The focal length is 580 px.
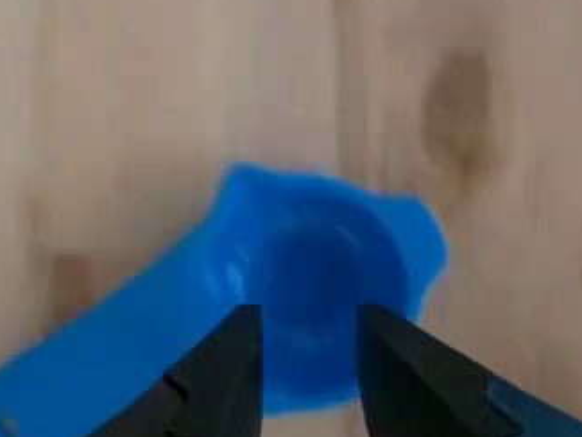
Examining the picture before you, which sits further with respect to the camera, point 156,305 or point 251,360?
point 156,305

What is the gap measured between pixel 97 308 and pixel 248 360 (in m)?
0.089

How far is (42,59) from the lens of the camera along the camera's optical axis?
0.531 feet

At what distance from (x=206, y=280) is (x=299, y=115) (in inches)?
1.97

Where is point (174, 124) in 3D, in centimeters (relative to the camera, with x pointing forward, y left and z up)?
(15.9, 3.2, 2.6)

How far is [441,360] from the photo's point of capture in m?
0.081

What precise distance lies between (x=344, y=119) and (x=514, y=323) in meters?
0.069

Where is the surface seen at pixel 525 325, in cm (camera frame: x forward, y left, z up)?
(15.1, -6.0, -2.7)

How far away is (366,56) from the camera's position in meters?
0.154

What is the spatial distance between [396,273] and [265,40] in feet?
0.232

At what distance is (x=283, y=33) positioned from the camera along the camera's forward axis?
0.513 feet

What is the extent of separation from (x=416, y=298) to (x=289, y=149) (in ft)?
0.166

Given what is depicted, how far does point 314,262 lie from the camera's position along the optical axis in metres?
0.145

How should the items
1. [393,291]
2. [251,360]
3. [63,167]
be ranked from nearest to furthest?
[251,360] < [393,291] < [63,167]

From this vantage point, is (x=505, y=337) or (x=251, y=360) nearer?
(x=251, y=360)

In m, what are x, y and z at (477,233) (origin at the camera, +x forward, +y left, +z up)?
(0.152, -0.048, -0.004)

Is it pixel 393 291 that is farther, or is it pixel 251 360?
pixel 393 291

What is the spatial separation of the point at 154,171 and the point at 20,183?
0.131 ft

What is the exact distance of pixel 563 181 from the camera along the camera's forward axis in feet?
0.494

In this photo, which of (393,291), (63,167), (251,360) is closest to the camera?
(251,360)

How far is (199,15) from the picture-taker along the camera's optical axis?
15.8cm

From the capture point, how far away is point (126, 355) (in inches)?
5.92

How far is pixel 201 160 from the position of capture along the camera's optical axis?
0.158m
